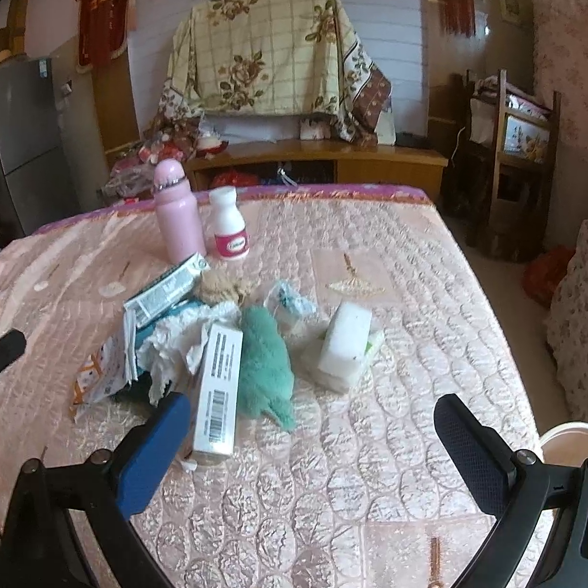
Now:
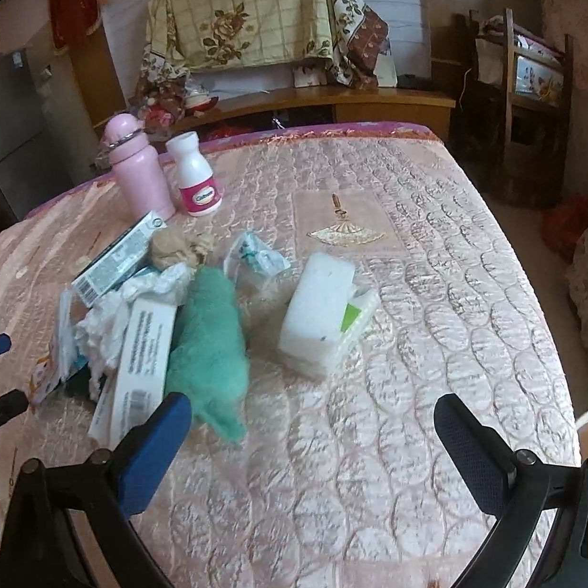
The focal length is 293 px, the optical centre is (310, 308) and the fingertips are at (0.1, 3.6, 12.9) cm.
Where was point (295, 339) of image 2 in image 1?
[333, 360]
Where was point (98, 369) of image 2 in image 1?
[167, 376]
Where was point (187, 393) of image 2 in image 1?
[256, 392]
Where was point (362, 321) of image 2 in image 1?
[373, 352]
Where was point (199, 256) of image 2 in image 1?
[240, 296]
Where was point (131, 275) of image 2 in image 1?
[176, 305]
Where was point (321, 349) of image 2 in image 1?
[351, 367]
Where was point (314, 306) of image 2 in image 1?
[347, 337]
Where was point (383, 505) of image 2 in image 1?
[393, 479]
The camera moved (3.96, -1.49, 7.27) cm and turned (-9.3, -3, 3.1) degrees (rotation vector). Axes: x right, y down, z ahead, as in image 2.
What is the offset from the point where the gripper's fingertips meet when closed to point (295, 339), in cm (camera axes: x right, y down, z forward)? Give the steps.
In image 1: (333, 360)
Lens distortion: small
Corrected for the turn = (333, 360) rotated by (9.3, 3, -3.1) degrees = (350, 310)
Shift in x = 350 - 295 = 55 px
Pixels from centre = 350 - 310 = 40 px
Depth = (focal length * move right - pixels from centre * move ahead) / shift = (293 * 3.96 - 40 * 7.27) / 55 = (1160.28 - 290.8) / 55 = 869.48 / 55 = 15.8 cm
Right of the camera = (x - centre x) * depth / focal length = (295 - 310) * 15.8 / 293 = -0.8 cm
Down from the camera = (y - centre y) * depth / focal length = (339 - 308) * 15.8 / 293 = 1.7 cm
From the fingertips = (right, down, depth) - fingertips = (-0.8, 1.7, 15.8) - (0.1, 3.6, 12.9) = (-0.9, -1.9, 2.9) cm
Is that point where the fingertips would close? no
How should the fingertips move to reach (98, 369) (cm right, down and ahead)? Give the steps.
In image 1: (167, 376)
Lens distortion: too large to triangulate
Depth by eye ≈ 15.7 cm
Right of the camera ≈ -14.3 cm
Down from the camera ≈ 4.1 cm
From the fingertips = (right, down, depth) - fingertips = (-14.3, 4.1, 15.7) - (0.1, 3.6, 12.9) = (-14.4, 0.5, 2.8) cm
Is that point where the fingertips would close? no
